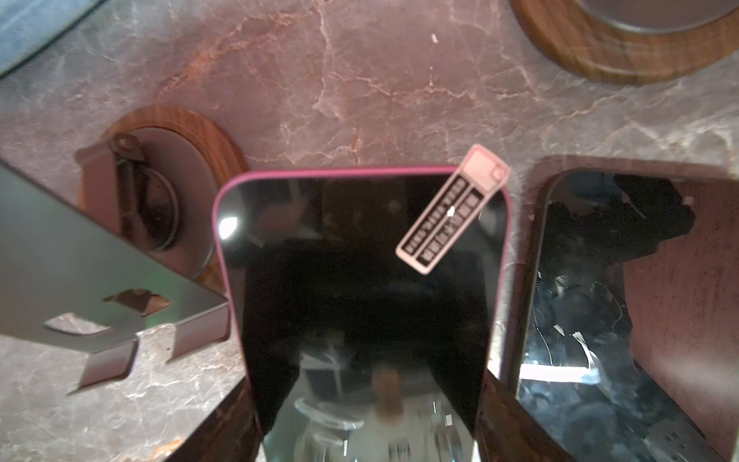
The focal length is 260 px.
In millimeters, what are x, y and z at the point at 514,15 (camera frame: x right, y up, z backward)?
(58, 78, -102)

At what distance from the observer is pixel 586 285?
0.310 ft

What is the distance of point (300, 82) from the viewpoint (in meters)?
0.116

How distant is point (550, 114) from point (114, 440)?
25.7 centimetres

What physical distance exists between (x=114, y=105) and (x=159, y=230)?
0.235 ft

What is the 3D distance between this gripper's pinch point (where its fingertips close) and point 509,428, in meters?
0.046

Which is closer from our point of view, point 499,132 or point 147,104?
point 499,132

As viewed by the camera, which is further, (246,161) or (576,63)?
(246,161)

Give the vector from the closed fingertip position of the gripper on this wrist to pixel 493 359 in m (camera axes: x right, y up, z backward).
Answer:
(0.053, 0.001, -0.013)

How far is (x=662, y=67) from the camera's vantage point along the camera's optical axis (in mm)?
90

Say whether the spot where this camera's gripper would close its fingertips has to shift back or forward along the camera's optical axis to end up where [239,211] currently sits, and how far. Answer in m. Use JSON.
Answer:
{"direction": "back", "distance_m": 0.033}

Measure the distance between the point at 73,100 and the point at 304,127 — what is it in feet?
0.419

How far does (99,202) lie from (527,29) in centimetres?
17.6

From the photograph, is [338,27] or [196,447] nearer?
[196,447]

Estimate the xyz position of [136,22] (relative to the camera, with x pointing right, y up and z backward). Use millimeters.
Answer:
(-113, 95, -128)

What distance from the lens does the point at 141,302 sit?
0.092 meters

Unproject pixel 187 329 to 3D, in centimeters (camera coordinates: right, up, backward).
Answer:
(-6.9, -3.6, -9.9)

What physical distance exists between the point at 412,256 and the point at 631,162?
98 millimetres

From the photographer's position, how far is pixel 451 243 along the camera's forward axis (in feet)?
0.211

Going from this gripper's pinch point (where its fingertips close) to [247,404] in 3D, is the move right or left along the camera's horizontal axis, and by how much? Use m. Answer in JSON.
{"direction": "left", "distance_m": 0.035}

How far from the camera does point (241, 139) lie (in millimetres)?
121

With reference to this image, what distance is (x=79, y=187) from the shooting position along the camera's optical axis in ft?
0.448

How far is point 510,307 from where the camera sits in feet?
0.347

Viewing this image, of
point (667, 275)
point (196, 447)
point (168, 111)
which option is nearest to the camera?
point (196, 447)

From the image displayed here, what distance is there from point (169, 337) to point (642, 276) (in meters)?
0.205

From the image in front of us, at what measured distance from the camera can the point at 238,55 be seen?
12.0 cm

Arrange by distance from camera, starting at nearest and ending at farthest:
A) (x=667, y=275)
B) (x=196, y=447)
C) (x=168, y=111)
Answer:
(x=196, y=447) → (x=667, y=275) → (x=168, y=111)
